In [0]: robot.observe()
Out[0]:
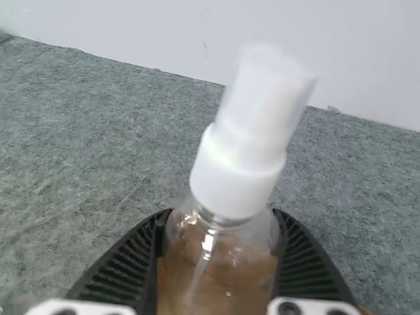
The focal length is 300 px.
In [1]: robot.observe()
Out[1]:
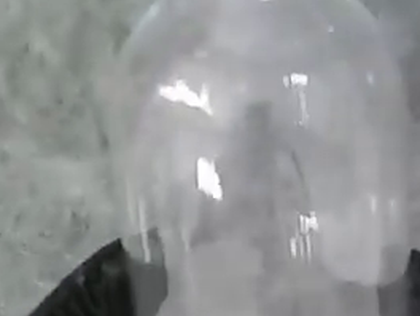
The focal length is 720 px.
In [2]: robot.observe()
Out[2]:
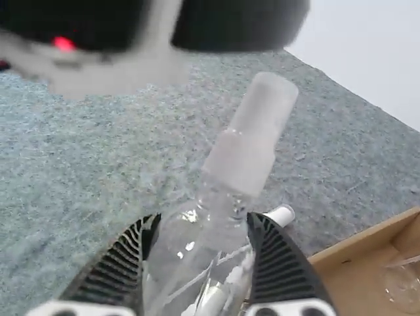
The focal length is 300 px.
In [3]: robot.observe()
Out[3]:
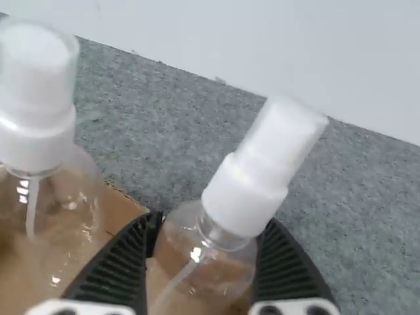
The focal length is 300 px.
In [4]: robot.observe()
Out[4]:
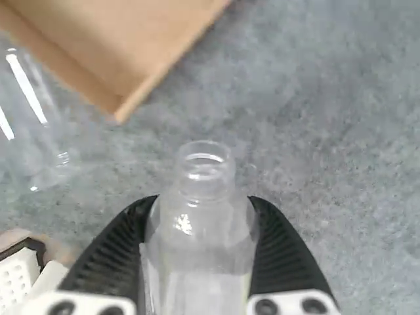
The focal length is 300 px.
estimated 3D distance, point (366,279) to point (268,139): 6.9 inches
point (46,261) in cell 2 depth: 9.3 inches
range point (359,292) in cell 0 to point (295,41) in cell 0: 9.1 inches
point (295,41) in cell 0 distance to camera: 11.7 inches
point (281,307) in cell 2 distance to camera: 2.9 inches
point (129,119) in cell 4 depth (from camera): 8.5 inches
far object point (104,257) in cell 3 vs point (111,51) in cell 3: Point (111,51) in cell 3
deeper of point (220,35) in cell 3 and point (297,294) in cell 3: Point (220,35) in cell 3
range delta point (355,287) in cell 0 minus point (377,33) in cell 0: -2.9 inches
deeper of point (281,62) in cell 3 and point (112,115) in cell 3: Point (281,62) in cell 3
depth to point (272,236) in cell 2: 4.4 inches
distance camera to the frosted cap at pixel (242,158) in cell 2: 4.8 inches
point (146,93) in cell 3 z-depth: 14.4 inches
